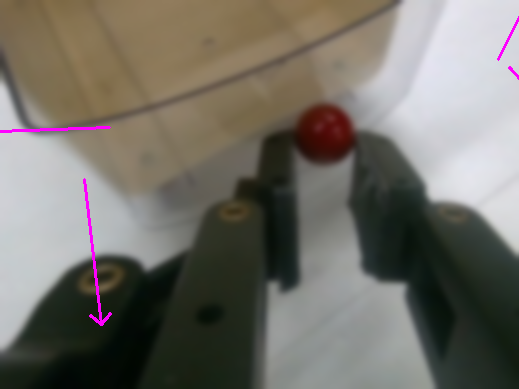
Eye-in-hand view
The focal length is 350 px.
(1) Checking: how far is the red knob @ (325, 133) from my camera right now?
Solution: The camera depth at the red knob @ (325, 133) is 116 mm.
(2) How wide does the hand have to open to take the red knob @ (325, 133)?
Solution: The red knob @ (325, 133) is approximately 21 mm in width.
